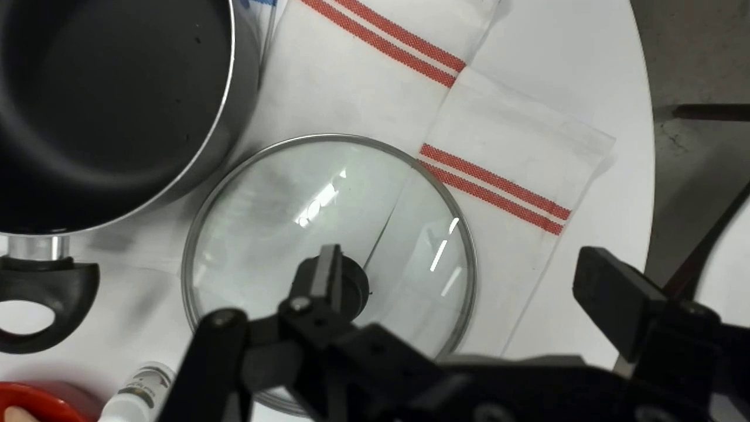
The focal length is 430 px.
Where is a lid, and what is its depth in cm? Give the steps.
Position in the image: (326, 189)
Edge pixels: (193, 222), (474, 256)
Apparent size = sqrt((474 - 193)^2 + (256 - 222)^2) = 283 px
Physical size: about 24.2 cm
Distance = focal length * physical size / apparent size = 430 * 24.2 / 283 = 36.8 cm
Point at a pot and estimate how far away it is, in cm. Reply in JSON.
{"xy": [129, 74], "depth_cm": 34.7}
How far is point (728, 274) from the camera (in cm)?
68.0
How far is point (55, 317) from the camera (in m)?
0.273
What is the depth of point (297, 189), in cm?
36.4
